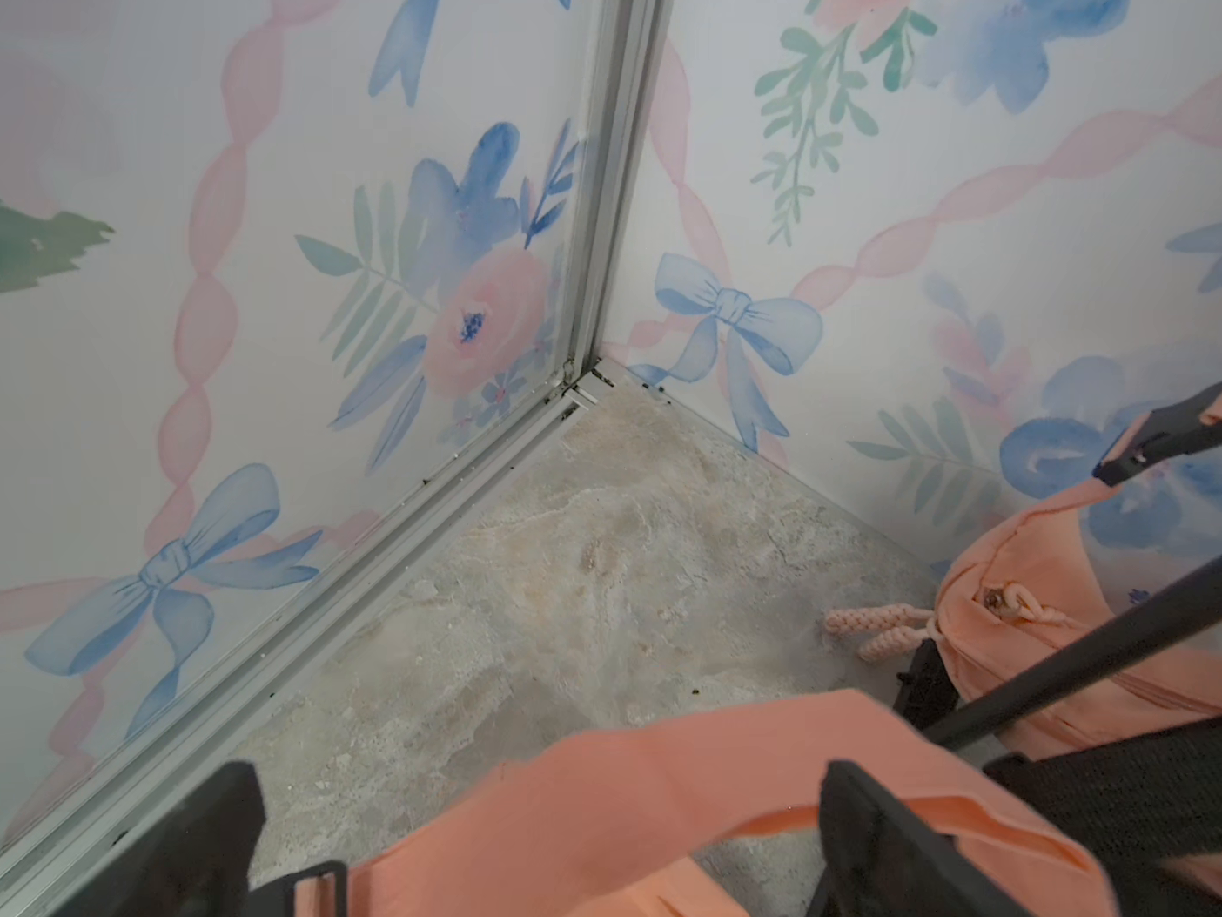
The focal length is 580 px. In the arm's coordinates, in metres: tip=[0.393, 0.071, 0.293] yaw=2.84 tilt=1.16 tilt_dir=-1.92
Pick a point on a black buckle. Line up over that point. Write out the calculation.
Black buckle: at (1172, 433)
Going straight down, the gripper lands at: (486, 913)
Error right in the picture ≈ 0.264 m
Error up in the picture ≈ 0.138 m
Picture right, in the arm's axes = (cos(yaw), sin(yaw)) = (cos(2.84), sin(2.84)) = (-0.955, 0.297)
Picture up, in the arm's axes = (-sin(yaw), cos(yaw)) = (-0.297, -0.955)
Move = error right × picture right + error up × picture up = 0.264 × (-0.955, 0.297) + 0.138 × (-0.297, -0.955) = (-0.293, -0.053) m
New position = tip + move = (0.393, 0.071) + (-0.293, -0.053) = (0.100, 0.018) m
Length of the move = √((-0.293)² + (-0.053)²) = 0.298 m
Lined up before moving (within 0.02 m)? 0.298 ≥ 0.02, so no
